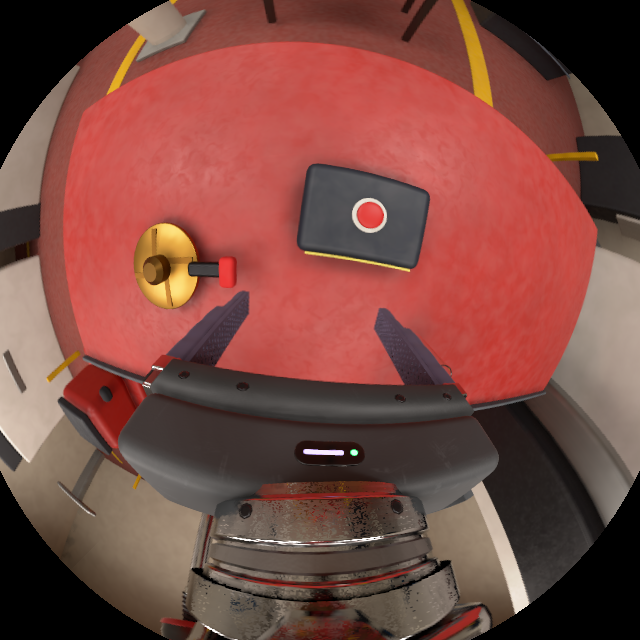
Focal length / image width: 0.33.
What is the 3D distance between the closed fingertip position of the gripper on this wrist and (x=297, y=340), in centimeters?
23.8

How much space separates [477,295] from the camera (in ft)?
1.34

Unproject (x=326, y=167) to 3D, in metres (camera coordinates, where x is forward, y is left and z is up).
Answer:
(0.248, -0.009, 0.216)

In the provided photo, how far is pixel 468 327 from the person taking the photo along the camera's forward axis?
44.3cm

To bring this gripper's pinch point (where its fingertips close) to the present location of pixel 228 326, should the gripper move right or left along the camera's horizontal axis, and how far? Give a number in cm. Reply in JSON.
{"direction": "left", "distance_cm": 6.2}

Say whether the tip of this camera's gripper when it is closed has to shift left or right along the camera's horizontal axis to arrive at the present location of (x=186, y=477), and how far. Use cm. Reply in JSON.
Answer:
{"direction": "left", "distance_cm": 2.7}

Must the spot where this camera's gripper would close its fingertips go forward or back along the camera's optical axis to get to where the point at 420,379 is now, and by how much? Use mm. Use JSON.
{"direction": "back", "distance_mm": 91}

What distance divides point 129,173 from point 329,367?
0.66m

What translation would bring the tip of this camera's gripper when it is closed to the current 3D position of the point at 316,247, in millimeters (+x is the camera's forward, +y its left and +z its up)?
(89, -1, 96)

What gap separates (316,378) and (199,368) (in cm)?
42.6

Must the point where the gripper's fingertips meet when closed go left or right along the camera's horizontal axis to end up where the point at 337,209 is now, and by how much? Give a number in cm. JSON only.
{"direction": "right", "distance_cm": 3.1}

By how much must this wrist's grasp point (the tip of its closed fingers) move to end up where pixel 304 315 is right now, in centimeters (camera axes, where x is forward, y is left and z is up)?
(20.7, 2.4, -0.1)

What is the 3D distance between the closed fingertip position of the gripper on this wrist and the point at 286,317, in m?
0.21

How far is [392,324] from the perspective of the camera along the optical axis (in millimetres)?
172

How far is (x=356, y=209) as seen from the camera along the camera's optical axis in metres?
0.27

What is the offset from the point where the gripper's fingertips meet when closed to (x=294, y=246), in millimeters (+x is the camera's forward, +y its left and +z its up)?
(151, 39, 120)

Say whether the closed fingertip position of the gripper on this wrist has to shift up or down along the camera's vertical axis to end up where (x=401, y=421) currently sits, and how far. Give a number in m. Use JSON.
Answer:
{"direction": "down", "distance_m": 0.045}

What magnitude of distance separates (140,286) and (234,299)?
363mm

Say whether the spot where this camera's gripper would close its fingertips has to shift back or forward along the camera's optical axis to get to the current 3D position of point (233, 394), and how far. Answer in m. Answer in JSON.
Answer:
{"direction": "back", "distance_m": 0.143}

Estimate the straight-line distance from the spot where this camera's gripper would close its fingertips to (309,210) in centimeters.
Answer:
15.9
